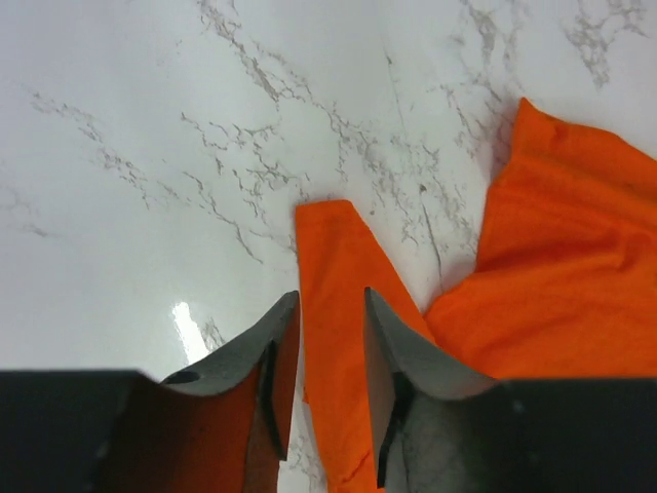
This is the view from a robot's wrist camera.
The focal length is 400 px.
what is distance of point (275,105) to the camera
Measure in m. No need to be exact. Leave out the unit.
0.23
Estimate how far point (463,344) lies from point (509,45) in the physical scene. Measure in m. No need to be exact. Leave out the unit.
0.19
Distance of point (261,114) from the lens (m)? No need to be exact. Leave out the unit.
0.23
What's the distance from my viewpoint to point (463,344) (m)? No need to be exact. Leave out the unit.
0.26
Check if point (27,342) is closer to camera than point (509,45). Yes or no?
Yes
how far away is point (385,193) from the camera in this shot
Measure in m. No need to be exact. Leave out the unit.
0.25
